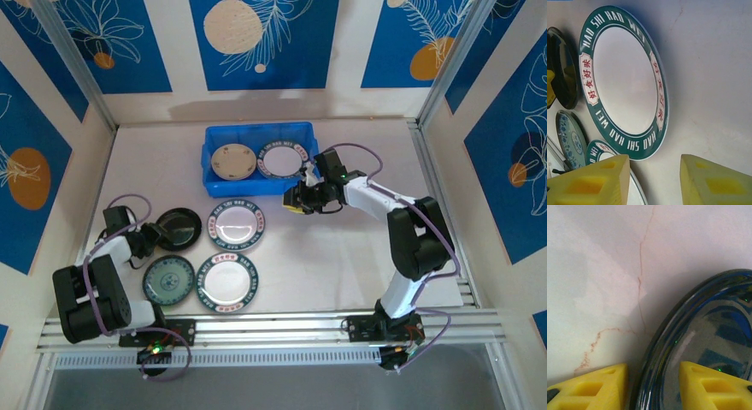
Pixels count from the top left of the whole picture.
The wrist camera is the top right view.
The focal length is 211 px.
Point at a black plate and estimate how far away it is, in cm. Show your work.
Position in the image: (562, 65)
Edges: (555, 28), (567, 109)
Size in the image = √((567 - 555)² + (109 - 28)²) = 82 px
Actual size ≈ 14.6 cm
Depth = focal length · actual size / size in the image = 211 · 14.6 / 82 = 37.6 cm
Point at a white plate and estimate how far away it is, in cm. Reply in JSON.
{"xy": [624, 82], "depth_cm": 25.0}
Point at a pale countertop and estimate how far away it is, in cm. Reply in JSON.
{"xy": [749, 57], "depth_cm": 14.0}
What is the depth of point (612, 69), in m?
0.263
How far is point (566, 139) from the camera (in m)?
0.483
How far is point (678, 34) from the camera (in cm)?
17.9
